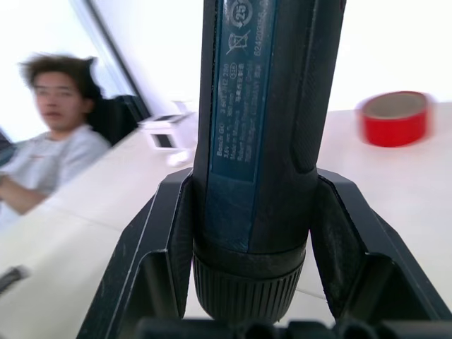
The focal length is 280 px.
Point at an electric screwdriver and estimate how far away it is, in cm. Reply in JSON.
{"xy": [267, 77], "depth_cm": 6.2}
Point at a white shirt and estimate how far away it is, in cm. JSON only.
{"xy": [44, 162], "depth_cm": 92.9}
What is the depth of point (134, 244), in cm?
6.1
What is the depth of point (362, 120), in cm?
39.8
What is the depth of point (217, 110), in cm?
6.9
